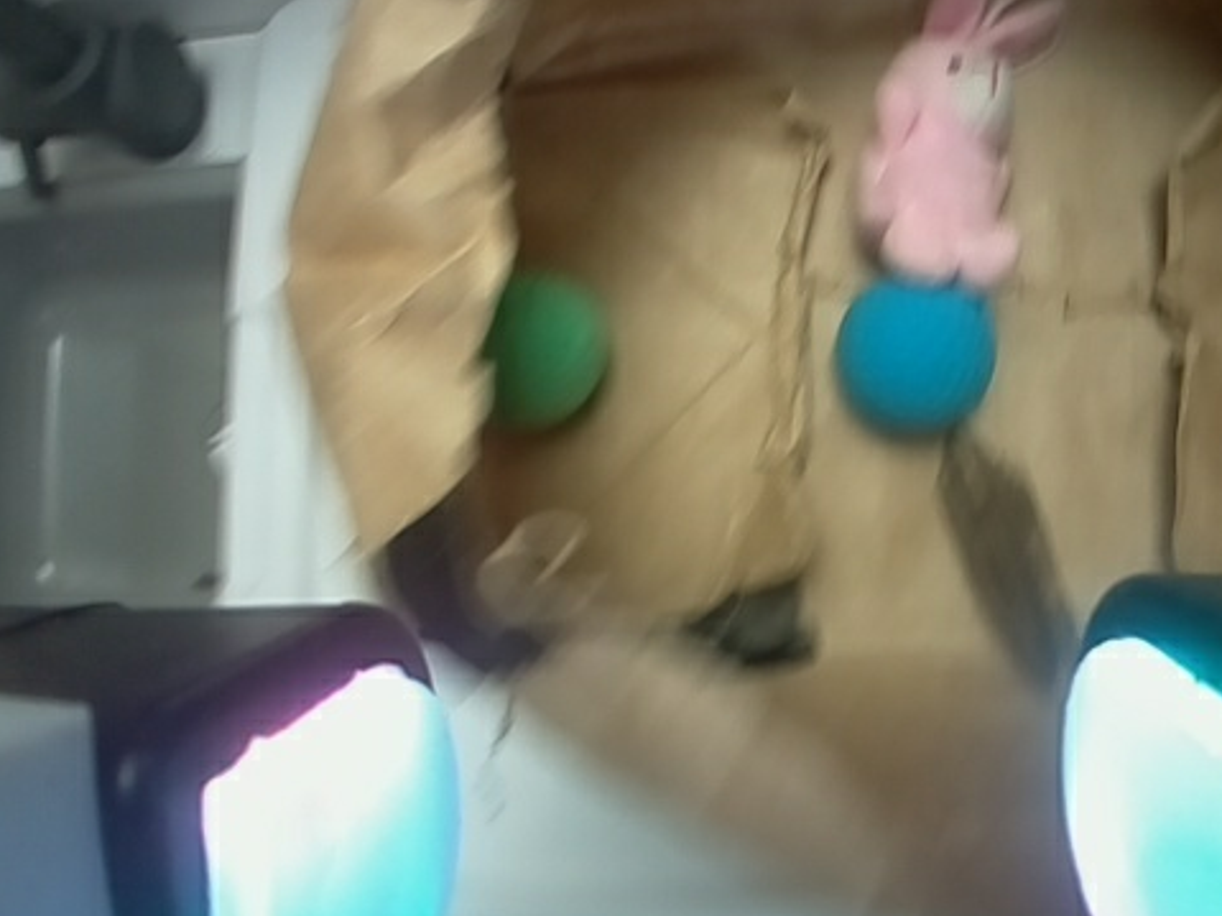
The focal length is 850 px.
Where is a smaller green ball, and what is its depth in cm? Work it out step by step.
Position in the image: (547, 348)
Endpoints: (547, 274), (547, 429)
Apparent size = 429 - 274 = 155 px
True size: about 4.0 cm
Depth = focal length * true size / apparent size = 850 * 4.0 / 155 = 21.9 cm
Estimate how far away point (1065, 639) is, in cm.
21.5
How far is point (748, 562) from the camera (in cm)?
21.0
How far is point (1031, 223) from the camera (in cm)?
24.1
